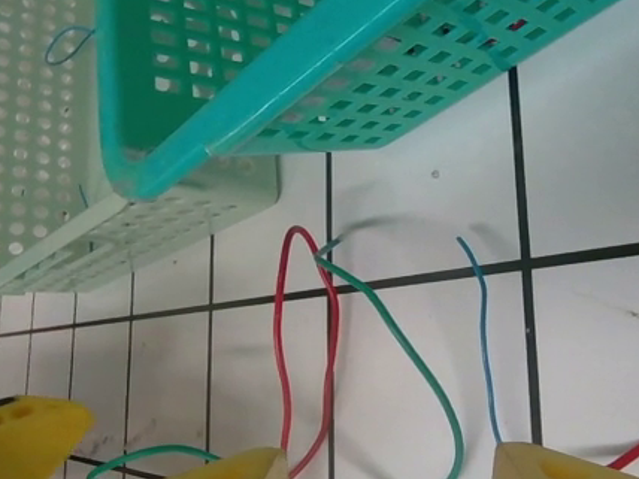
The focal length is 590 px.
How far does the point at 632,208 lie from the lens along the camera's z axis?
174 mm

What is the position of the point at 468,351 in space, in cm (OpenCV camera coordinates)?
(5.5, 4.1, 21.2)

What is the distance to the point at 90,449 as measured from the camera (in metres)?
0.437

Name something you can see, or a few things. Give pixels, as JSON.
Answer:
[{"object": "blue cable", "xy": [484, 351]}, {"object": "red cable", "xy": [278, 349]}, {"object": "green cable", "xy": [459, 440]}, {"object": "teal basket", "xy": [348, 58]}]

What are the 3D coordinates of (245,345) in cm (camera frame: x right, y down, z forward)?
(-3.8, 5.6, 31.4)

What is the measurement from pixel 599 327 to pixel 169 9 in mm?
196

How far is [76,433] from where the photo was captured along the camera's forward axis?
0.307m

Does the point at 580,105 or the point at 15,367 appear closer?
the point at 580,105

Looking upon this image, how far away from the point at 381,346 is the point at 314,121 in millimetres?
99

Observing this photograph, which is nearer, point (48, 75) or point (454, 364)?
point (454, 364)

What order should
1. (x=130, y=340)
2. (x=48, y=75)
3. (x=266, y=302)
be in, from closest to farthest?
(x=266, y=302)
(x=130, y=340)
(x=48, y=75)

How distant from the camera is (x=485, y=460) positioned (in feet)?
0.655

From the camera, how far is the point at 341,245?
0.269 metres

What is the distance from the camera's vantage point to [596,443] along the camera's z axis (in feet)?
0.565

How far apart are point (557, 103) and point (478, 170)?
3.7 centimetres

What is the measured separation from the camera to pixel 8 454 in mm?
292

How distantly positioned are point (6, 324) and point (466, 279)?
54.5cm

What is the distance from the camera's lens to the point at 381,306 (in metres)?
0.242
